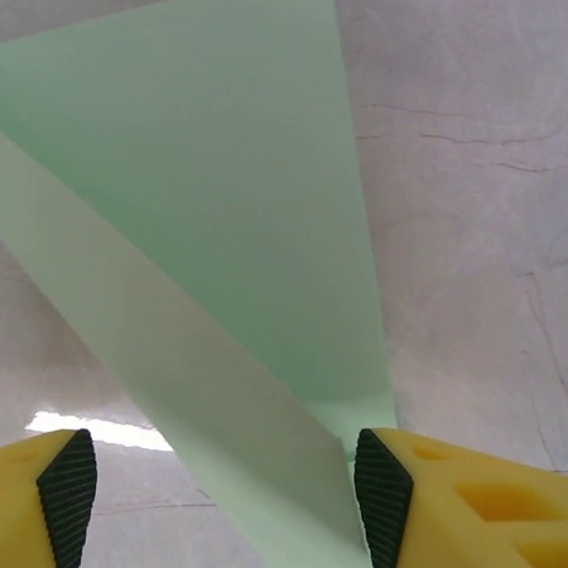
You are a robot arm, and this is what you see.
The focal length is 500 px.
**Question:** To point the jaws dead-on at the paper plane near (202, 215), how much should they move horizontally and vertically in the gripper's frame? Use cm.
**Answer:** 0.4 centimeters to the left, 3.7 centimeters up.

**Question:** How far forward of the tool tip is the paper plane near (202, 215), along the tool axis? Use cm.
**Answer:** 3.0 centimeters.

